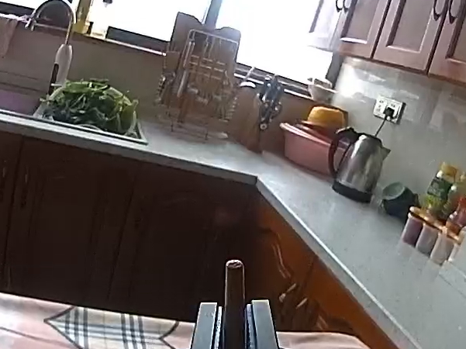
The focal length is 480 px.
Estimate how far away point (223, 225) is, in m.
1.510
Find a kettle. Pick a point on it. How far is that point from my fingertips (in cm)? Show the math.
Where the fingertips would meet: at (227, 318), depth: about 13.1 cm
Kettle: at (357, 172), depth: about 160.9 cm
Ahead = object depth - fingertip depth = 160.9 - 13.1 = 147.8 cm
Right of the fingertips: about 44.3 cm
Down from the fingertips: about -10.7 cm
Straight-line distance = sqrt(ahead^2 + right^2 + down^2) = sqrt(147.8^2 + 44.3^2 + (-10.7)^2) = 154.7 cm
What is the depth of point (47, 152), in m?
1.295
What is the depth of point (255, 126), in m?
1.849
